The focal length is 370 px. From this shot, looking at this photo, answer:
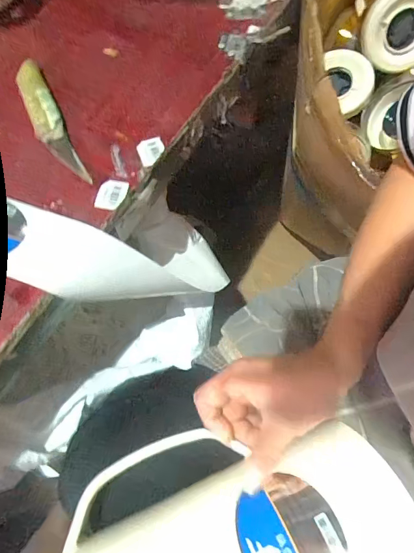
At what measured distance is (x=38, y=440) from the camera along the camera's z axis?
41.8cm

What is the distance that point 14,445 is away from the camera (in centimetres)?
40.3

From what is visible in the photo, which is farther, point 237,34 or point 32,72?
point 237,34

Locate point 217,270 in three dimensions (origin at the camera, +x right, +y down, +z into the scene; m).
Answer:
(0.015, -0.008, 0.533)

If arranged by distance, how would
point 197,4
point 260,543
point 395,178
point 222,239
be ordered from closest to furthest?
point 260,543, point 395,178, point 197,4, point 222,239

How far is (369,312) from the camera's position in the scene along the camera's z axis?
302 millimetres

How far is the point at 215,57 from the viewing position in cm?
45.7

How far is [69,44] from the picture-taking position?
0.457m

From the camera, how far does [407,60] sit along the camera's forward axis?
0.676 m

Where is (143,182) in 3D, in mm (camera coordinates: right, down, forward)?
(-66, -97, 383)

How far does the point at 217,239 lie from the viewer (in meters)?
1.130

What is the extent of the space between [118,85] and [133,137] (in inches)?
3.15

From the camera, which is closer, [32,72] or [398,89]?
[32,72]

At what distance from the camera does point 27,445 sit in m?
0.410

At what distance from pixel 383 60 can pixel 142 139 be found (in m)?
0.535

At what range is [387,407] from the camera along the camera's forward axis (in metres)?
0.292

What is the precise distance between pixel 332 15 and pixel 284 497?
2.663ft

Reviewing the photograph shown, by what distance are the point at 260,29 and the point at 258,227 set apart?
615 millimetres

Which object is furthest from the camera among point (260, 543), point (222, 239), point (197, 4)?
point (222, 239)

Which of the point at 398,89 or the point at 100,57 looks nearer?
the point at 100,57

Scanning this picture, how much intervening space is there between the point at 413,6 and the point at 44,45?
59.6 centimetres

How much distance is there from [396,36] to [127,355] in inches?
28.01

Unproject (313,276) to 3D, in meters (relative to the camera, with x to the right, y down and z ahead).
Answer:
(0.126, 0.000, 0.436)
